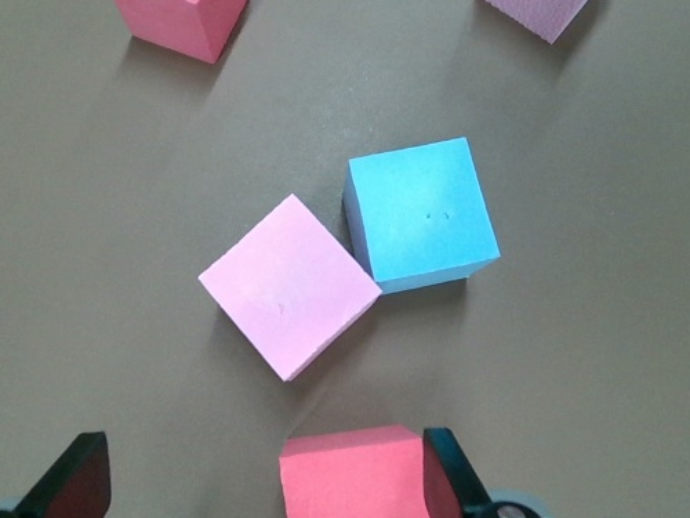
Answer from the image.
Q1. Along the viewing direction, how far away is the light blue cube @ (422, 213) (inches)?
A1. ~9.8 inches.

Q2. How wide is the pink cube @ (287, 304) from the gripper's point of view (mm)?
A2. ~60 millimetres.

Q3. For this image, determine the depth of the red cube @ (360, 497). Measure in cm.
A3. ~22.5 centimetres.

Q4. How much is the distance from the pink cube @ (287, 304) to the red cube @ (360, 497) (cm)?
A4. ~8.8 centimetres.

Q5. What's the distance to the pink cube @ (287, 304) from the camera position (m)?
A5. ~0.242 metres.

